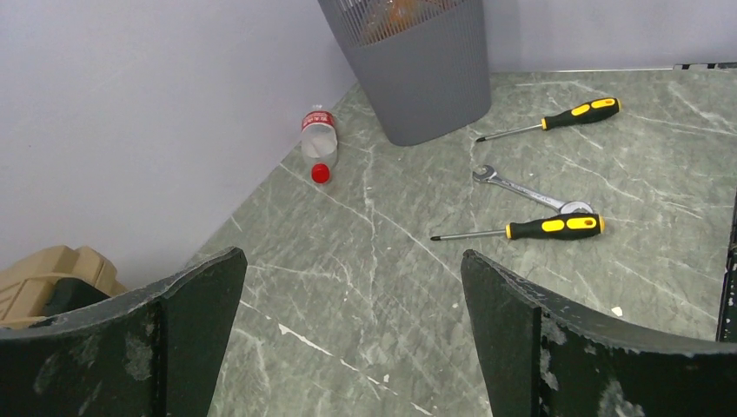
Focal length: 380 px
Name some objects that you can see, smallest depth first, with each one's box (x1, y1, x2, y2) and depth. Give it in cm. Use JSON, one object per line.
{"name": "tan and black object", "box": [0, 246, 126, 328], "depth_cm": 38.0}
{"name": "black and yellow screwdriver", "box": [430, 213, 605, 241], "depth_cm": 41.6}
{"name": "black and yellow screwdriver", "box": [475, 97, 621, 142], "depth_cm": 52.7}
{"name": "silver metal wrench", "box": [473, 165, 594, 214], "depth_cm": 54.6}
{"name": "gray plastic basket", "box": [318, 0, 491, 146], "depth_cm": 55.9}
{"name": "clear plastic bottle", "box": [299, 105, 337, 184], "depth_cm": 73.5}

